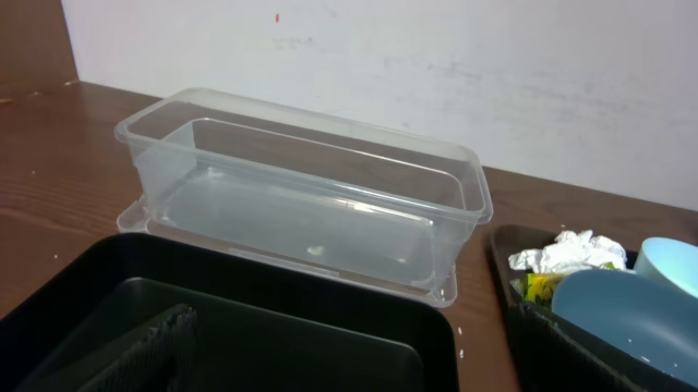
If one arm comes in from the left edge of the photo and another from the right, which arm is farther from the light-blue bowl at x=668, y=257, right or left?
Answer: left
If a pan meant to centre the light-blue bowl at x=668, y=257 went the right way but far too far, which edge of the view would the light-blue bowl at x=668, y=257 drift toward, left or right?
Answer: left
